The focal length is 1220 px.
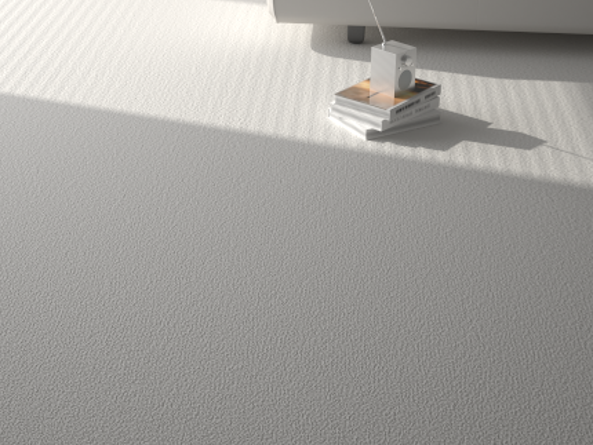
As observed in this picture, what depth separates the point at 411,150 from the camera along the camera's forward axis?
11.0 feet

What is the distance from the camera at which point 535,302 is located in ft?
8.79

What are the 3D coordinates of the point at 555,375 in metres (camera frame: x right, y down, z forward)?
(0.49, 0.28, 2.44)

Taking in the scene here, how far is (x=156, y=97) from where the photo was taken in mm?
3674

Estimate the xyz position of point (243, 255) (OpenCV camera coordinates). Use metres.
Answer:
(-0.12, 0.07, 2.81)

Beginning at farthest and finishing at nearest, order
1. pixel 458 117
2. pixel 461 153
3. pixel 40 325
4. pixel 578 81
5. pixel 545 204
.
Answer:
pixel 578 81
pixel 458 117
pixel 461 153
pixel 545 204
pixel 40 325

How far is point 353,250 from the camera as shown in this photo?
2855 mm

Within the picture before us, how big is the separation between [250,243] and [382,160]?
1.94 feet

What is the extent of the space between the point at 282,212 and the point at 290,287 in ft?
1.16

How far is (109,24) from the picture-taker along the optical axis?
431 cm

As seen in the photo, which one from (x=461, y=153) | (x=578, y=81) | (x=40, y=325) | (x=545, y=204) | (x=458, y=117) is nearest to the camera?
(x=40, y=325)

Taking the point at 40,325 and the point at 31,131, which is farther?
the point at 31,131

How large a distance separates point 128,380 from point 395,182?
1072 millimetres

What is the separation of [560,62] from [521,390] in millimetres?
1892

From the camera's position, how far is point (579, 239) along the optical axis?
9.65 feet

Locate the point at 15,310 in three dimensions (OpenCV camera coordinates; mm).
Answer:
(-586, 184, 2573)

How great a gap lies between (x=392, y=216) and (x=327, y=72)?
101 cm

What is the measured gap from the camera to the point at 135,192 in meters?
3.09

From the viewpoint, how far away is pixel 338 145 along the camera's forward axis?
3386 mm

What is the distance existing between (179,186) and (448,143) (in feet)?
2.57

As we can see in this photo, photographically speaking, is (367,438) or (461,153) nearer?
(367,438)

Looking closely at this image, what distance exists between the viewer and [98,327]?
253 cm
